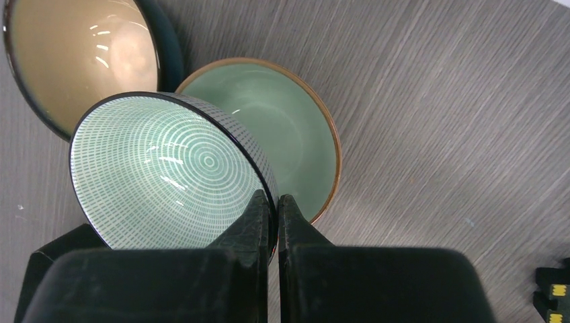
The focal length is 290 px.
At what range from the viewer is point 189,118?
5.95 inches

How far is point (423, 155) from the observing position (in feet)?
0.703

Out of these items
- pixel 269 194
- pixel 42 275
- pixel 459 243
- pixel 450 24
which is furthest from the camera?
pixel 42 275

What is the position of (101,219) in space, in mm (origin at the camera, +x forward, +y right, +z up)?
(157, -98, -30)

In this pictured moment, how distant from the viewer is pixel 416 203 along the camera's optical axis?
227mm

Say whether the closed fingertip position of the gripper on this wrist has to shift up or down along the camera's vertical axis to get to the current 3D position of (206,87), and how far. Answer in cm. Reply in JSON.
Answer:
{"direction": "up", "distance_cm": 6.7}

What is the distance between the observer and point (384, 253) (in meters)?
0.034

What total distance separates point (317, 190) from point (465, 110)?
0.118 metres

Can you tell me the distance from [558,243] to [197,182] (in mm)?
257

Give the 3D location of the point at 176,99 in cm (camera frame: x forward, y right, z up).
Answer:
(11.9, -4.3, 2.7)

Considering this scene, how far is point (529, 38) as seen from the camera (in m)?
0.177

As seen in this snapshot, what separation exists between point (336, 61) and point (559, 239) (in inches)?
8.12

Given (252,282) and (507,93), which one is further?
(507,93)

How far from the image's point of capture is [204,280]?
0.105 feet

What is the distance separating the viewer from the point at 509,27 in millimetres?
178

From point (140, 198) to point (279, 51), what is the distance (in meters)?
0.141

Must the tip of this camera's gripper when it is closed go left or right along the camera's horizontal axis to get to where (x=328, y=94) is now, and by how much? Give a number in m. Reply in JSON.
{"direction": "right", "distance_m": 0.038}

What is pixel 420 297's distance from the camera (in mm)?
31

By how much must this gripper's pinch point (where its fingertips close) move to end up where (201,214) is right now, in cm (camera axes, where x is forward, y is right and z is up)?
(2.4, -4.4, -1.1)

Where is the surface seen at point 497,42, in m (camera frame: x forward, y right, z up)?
(0.182, 0.137, 0.078)

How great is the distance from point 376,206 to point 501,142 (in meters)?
0.098

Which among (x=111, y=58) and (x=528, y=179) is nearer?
(x=528, y=179)

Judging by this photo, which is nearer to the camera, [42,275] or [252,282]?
[252,282]

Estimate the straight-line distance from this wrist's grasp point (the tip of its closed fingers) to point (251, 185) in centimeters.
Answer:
1.6

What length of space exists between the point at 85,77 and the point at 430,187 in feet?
0.928

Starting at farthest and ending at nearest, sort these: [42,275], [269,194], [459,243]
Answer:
[42,275] > [459,243] > [269,194]

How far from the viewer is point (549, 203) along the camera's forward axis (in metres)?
0.203
